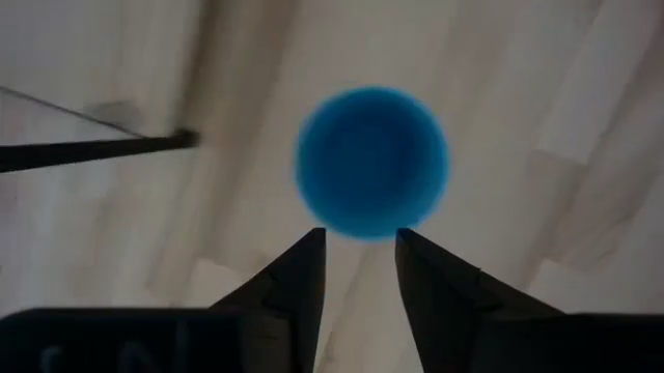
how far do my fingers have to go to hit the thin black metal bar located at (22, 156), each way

Left by 136 mm, up by 22 mm and forward by 34 mm.

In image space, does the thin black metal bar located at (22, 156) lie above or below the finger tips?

Above.

